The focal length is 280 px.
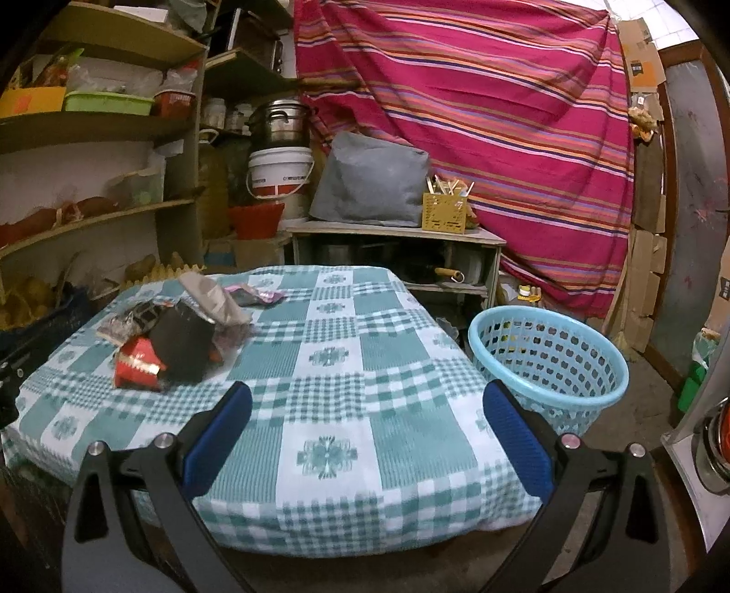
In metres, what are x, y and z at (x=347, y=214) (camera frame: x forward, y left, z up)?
(1.098, 0.073, 0.345)

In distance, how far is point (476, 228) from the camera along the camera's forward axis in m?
1.08

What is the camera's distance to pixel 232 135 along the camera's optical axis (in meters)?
1.09

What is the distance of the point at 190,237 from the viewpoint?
0.91m

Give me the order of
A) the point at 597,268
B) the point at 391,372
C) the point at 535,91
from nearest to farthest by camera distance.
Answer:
the point at 391,372, the point at 535,91, the point at 597,268

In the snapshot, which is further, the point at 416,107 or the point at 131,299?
the point at 416,107

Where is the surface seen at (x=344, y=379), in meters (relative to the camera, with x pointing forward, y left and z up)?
(0.299, 0.023, -0.088)

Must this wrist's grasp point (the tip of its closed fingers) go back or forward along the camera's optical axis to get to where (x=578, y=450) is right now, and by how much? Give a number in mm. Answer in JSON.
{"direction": "back", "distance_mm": 74}

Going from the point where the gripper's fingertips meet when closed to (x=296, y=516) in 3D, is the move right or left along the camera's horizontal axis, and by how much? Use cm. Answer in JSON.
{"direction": "left", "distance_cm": 5.2}

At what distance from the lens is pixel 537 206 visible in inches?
43.57

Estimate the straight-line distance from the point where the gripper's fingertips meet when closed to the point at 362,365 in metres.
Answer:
0.20

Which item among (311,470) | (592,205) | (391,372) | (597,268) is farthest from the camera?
(597,268)

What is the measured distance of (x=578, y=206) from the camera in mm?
1062

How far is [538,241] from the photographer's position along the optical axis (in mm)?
1165

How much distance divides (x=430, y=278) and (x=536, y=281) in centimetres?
69.7

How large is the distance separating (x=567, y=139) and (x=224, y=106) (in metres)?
1.72

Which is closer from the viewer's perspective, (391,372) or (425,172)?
(391,372)

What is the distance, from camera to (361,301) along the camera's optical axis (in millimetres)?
509

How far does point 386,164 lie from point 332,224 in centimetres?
31.0

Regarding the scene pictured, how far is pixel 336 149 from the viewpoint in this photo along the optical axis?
3.266 ft

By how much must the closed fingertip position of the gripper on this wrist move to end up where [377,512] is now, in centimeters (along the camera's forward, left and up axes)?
(3.5, -0.7, -12.2)

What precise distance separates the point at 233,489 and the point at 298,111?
1.29 m

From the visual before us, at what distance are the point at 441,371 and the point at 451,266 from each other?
0.86 metres

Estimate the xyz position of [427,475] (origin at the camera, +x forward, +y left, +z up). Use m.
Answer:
(0.184, -0.048, -0.137)

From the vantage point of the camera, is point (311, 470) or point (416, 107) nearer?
point (311, 470)

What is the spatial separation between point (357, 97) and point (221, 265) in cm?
98.8

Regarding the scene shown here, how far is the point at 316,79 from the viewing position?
1.09 m
